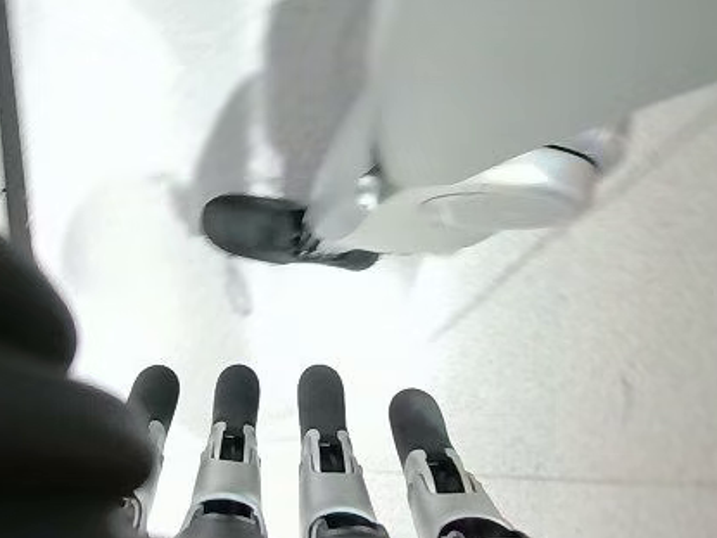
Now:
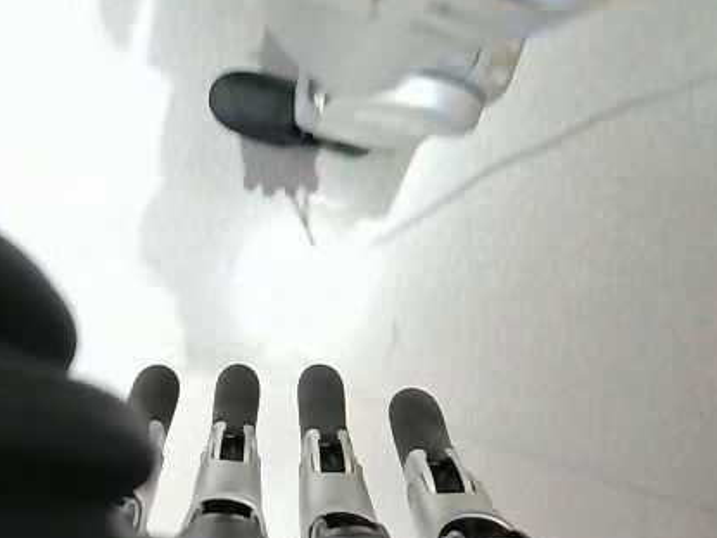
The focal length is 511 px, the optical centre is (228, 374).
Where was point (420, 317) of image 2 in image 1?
[660, 362]
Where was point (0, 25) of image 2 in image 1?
[116, 191]
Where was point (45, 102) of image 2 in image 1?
[177, 254]
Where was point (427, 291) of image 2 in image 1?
[661, 331]
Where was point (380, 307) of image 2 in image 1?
[609, 363]
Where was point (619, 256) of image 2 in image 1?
out of view
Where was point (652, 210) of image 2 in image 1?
out of view
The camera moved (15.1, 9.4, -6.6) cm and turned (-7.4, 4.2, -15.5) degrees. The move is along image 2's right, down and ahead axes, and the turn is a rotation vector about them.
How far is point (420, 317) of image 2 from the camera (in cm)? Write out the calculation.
Same point in image 1: (660, 362)
Lens distortion: small
Corrected for the turn = (660, 362) rotated by (7.4, -4.2, 15.5) degrees = (596, 404)
Shift in x = 596 - 420 = 176 px
Pixels from centre = 596 - 228 = 368 px
Depth = (focal length · move right - pixels from centre · move ahead) / shift = (511 · 15.1 - 368 · (-6.6)) / 176 = (7716.1 - (-2428.8)) / 176 = 10144.9 / 176 = 57.6 cm
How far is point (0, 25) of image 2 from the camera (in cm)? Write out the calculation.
Same point in image 1: (116, 191)
Lens distortion: small
Corrected for the turn = (116, 191) rotated by (7.4, -4.2, 15.5) degrees = (135, 78)
Shift in x = 135 - 0 = 135 px
Pixels from centre = 135 - 228 = -93 px
Depth = (focal length · move right - pixels from centre · move ahead) / shift = (511 · 15.1 - (-93) · (-6.6)) / 135 = (7716.1 - 613.8) / 135 = 7102.3 / 135 = 52.6 cm
